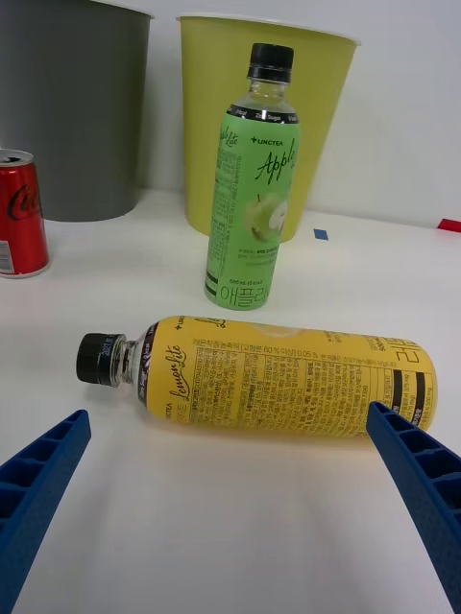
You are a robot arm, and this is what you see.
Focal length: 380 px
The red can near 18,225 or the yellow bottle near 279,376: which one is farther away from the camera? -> the red can
